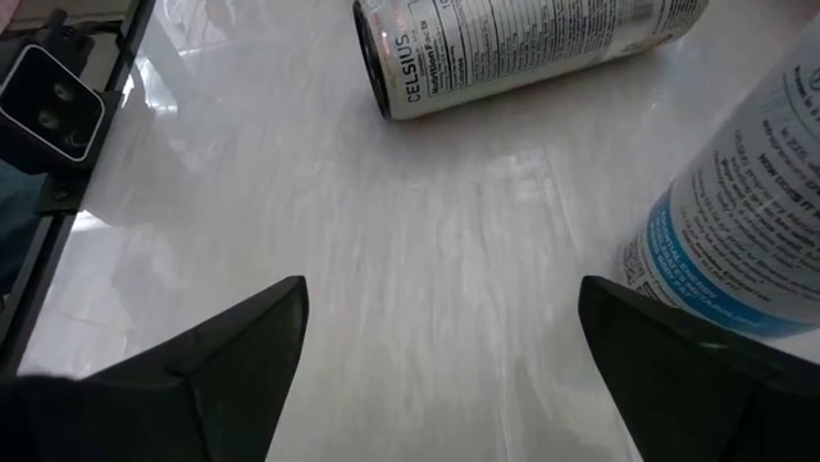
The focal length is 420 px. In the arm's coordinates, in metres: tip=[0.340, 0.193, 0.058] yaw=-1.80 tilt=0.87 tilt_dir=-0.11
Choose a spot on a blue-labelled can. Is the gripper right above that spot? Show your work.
Blue-labelled can: at (736, 244)
Going straight down, the gripper lands at: (457, 352)
Gap right in the picture ≈ 0.074 m
Gap up in the picture ≈ 0.011 m
Picture right, in the arm's axes = (cos(yaw), sin(yaw)) = (cos(-1.80), sin(-1.80)) = (-0.227, -0.974)
Picture up, in the arm's axes = (-sin(yaw), cos(yaw)) = (0.974, -0.227)
Move = gap right × picture right + gap up × picture up = 0.074 × (-0.227, -0.974) + 0.011 × (0.974, -0.227) = (-0.006, -0.075) m
Target = tip + move = (0.340, 0.193) + (-0.006, -0.075) = (0.334, 0.118) m
Length of the move = √((-0.006)² + (-0.075)²) = 0.075 m
Lined up (within 0.02 m)? 0.075 ≥ 0.02, so no
